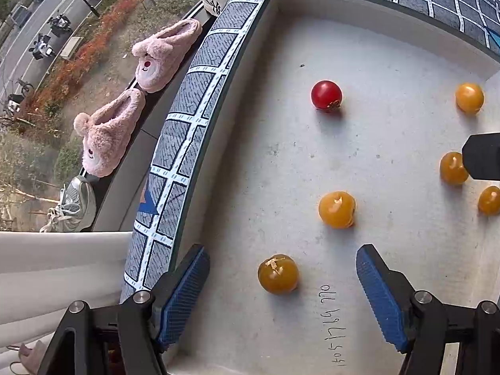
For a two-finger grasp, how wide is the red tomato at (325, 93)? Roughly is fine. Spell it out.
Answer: Two centimetres.
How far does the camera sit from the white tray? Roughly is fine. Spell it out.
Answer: Fourteen centimetres.
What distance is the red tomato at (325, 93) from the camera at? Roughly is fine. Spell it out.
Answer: Fourteen centimetres.
